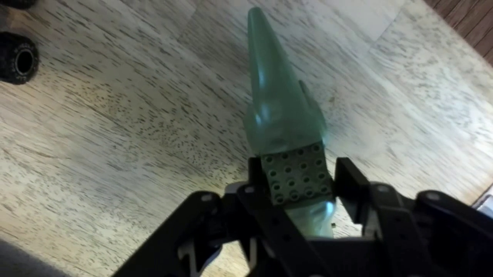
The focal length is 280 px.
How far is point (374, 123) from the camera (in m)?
0.19
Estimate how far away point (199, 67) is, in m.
0.17
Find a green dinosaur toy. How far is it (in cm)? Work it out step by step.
Pixel: (283, 120)
Opposite edges: (247, 137), (321, 112)
Span in the image = sqrt((321 - 247)**2 + (137 - 112)**2) = 78 px
Physical span ~ 4.1 cm
Depth = focal length * physical span / span in the image = 280 * 4.1 / 78 = 14.7 cm
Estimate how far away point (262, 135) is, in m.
0.14
